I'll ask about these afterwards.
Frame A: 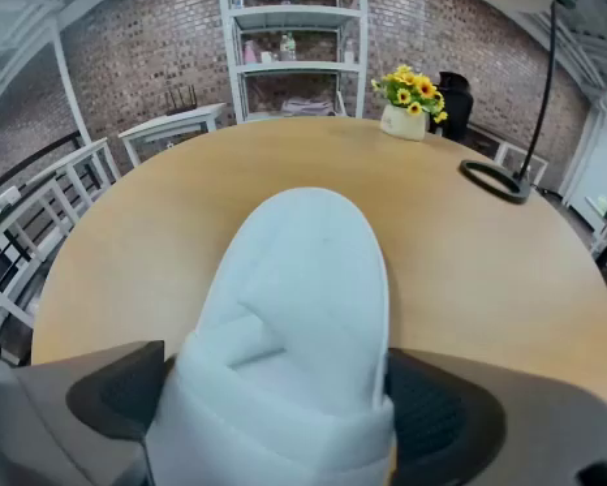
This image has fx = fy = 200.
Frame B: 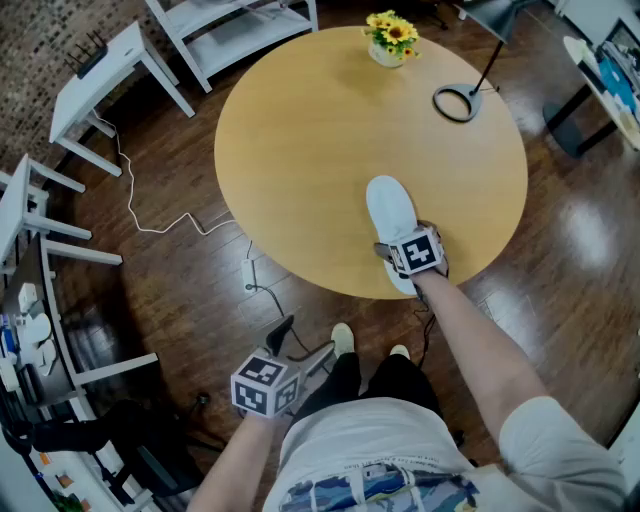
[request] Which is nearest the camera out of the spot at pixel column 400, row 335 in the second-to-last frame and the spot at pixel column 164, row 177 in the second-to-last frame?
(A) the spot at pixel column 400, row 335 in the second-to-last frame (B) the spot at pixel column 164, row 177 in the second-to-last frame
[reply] (A) the spot at pixel column 400, row 335 in the second-to-last frame
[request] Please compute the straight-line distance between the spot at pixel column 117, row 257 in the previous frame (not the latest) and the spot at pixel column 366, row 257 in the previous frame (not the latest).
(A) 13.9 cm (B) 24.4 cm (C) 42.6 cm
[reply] (B) 24.4 cm
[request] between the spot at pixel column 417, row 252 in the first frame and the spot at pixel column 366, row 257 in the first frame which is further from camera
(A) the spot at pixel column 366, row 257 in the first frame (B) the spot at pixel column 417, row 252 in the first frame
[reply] (B) the spot at pixel column 417, row 252 in the first frame
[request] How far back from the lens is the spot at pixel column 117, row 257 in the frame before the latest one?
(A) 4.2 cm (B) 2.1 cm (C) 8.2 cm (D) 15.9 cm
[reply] (D) 15.9 cm
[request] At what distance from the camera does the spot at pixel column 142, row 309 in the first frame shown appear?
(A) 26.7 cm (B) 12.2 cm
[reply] (B) 12.2 cm
